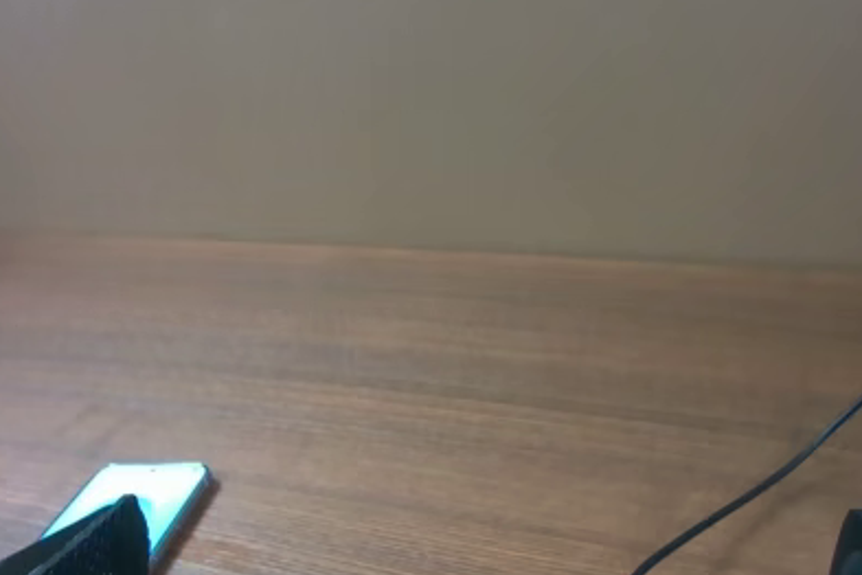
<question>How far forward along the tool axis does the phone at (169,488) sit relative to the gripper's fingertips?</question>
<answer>The gripper's remaining advance to be level with the phone at (169,488) is 22.6 centimeters.</answer>
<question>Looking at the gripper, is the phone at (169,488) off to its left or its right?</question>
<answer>Measured against the claw, the phone at (169,488) lies left.</answer>
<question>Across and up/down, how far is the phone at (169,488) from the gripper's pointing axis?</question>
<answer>The alignment correction needed for the phone at (169,488) in gripper coordinates is 17.3 centimeters left and 18.7 centimeters down.</answer>
